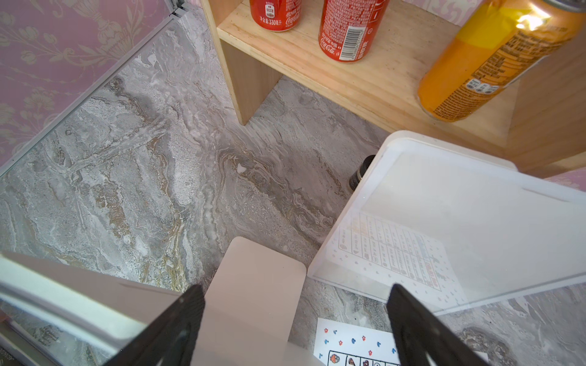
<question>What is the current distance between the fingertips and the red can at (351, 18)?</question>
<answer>0.234 meters</answer>
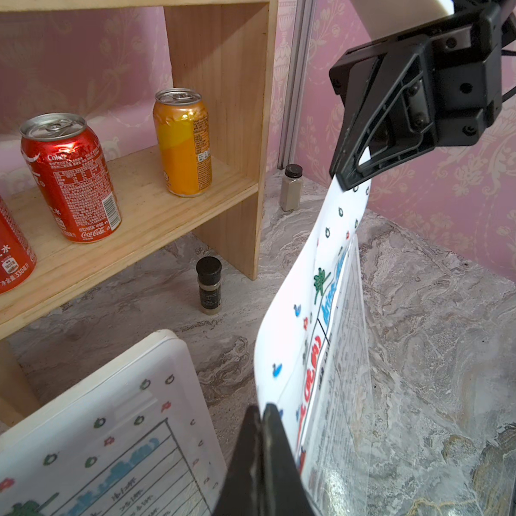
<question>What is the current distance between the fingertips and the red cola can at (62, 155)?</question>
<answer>0.275 meters</answer>
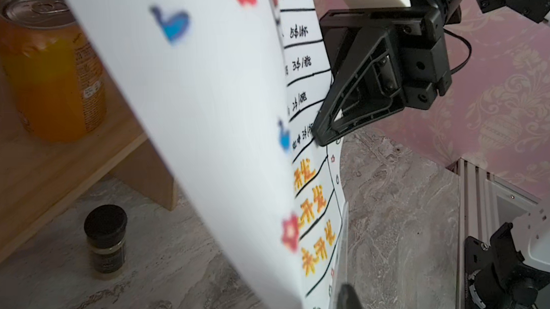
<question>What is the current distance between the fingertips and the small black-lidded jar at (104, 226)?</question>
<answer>0.378 meters</answer>
